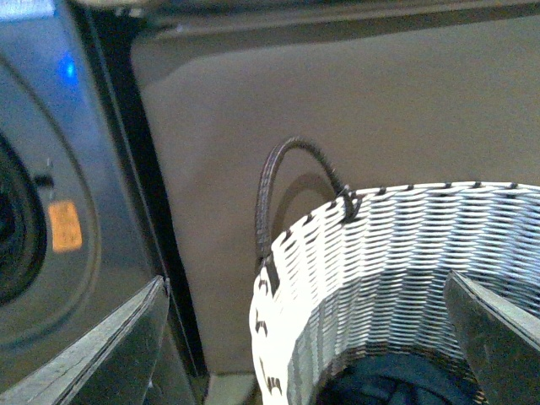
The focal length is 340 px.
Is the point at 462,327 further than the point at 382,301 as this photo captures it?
No

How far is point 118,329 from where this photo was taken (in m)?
0.074

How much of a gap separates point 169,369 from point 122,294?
155mm

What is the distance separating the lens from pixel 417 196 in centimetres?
37.7

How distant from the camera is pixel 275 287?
0.262m

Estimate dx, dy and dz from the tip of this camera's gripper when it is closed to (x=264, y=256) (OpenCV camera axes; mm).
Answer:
(-12, 16, 154)

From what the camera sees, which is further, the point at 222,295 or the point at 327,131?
the point at 222,295

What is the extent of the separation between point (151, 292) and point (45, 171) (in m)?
0.340

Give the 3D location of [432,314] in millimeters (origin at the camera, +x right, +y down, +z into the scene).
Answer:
(220, 147, 455)

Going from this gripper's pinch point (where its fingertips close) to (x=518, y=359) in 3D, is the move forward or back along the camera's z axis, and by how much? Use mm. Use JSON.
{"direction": "back", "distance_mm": 26}

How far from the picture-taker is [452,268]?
0.422m

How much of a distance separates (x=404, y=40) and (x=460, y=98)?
0.083 meters

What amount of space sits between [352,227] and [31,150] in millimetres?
345

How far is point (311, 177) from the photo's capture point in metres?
0.374

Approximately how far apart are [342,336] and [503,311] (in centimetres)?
40.7

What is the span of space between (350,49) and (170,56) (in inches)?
6.65

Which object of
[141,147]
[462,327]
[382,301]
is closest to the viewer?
[462,327]

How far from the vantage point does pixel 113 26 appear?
12.20 inches

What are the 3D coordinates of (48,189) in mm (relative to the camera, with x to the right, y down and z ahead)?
(-241, -19, 362)

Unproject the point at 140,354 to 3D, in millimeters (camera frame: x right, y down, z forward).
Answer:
(-32, 36, 81)

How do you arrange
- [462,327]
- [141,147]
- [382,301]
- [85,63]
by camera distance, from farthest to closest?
[382,301] → [141,147] → [85,63] → [462,327]

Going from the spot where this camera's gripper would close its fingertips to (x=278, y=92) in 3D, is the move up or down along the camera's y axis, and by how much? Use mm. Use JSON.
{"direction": "up", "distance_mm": 135}

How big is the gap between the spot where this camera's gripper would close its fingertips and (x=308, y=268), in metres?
0.243

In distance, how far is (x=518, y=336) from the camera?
2.87 inches

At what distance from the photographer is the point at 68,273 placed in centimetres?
41.5

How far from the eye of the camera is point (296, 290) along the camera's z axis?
0.321m

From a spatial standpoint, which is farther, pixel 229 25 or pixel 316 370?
pixel 316 370
